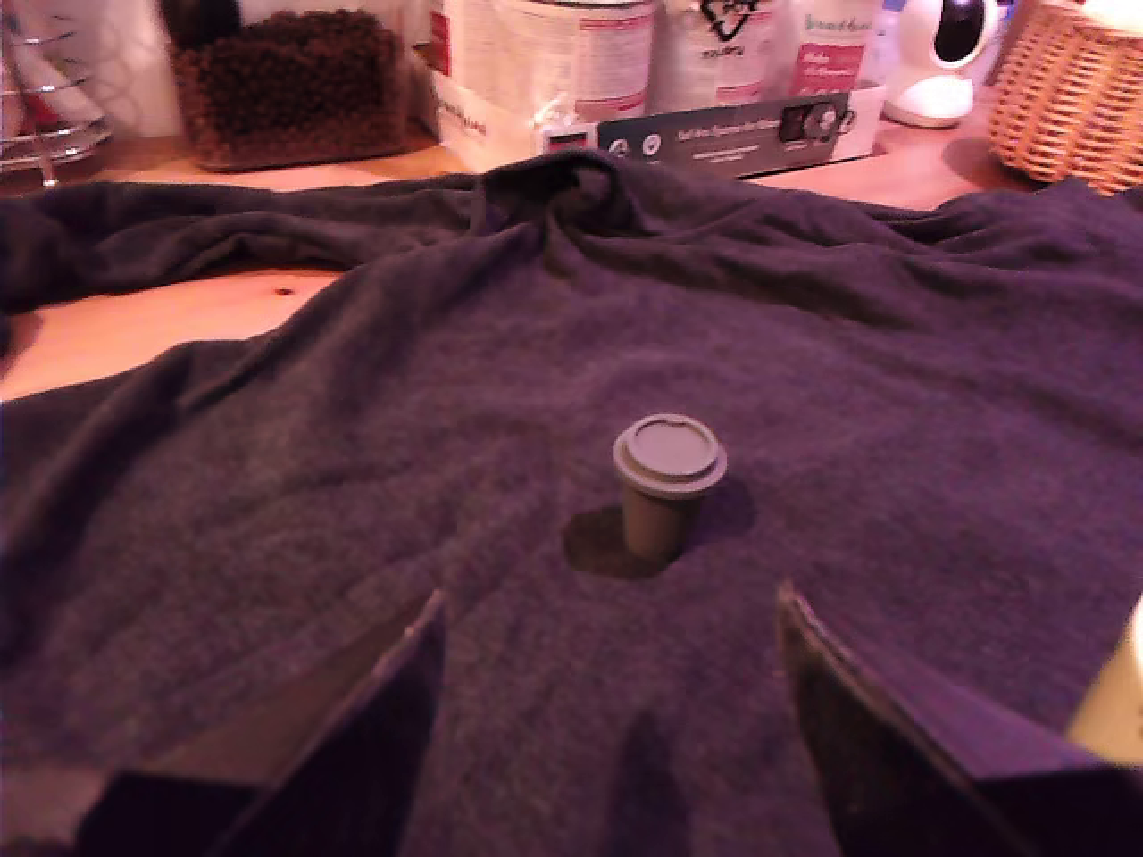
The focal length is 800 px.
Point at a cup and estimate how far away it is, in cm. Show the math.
Position in the image: (668, 456)
Edges: (624, 536), (691, 419)
Apparent size = √((691 − 624)² + (536 − 419)²) = 135 px
Actual size ≈ 4.5 cm
Distance = focal length × actual size ÷ apparent size = 800 × 4.5 ÷ 135 = 26.7 cm
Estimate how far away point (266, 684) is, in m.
0.218
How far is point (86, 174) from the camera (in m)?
0.491
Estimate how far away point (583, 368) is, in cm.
35.5
